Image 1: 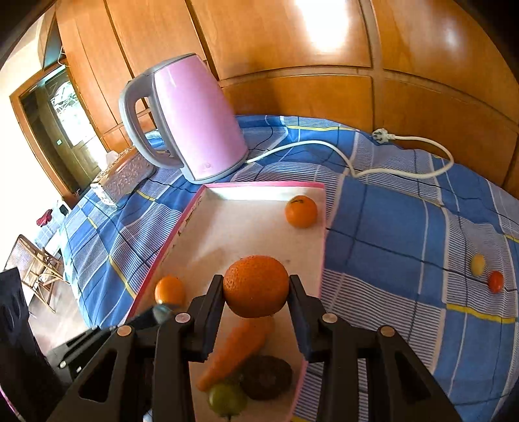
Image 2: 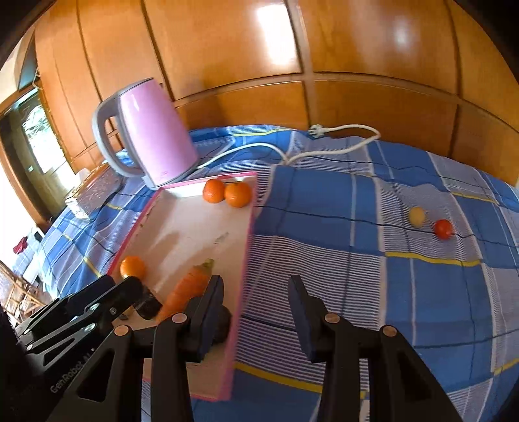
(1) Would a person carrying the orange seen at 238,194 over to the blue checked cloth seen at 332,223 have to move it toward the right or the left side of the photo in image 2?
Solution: Right.
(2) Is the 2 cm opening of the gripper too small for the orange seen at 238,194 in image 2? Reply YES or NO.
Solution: YES.
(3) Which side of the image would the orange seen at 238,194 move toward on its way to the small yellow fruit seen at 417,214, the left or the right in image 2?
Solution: Right.
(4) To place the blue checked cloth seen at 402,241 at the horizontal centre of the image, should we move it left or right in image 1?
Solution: Left.
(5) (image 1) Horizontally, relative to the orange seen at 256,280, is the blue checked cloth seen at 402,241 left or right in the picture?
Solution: Right.
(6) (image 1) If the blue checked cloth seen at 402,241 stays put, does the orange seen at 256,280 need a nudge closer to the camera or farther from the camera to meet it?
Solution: Farther.
